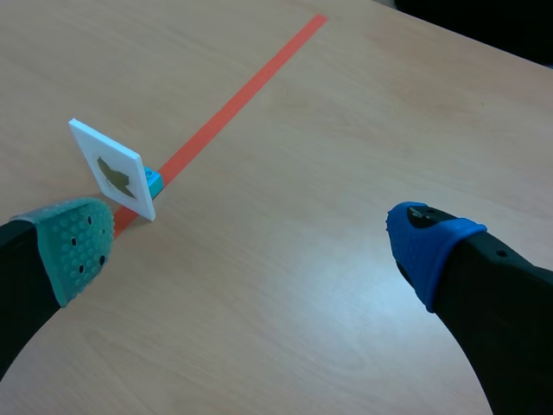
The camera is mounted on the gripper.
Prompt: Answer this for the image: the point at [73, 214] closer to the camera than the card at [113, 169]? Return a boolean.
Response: true

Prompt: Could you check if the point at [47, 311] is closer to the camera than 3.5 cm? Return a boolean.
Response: false

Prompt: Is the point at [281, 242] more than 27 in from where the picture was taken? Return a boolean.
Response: false

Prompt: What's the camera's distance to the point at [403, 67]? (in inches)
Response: roughly 19.3 in

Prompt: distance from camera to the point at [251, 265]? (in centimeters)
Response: roughly 31.4 cm

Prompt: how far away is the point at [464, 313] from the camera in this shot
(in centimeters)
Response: roughly 8.0 cm

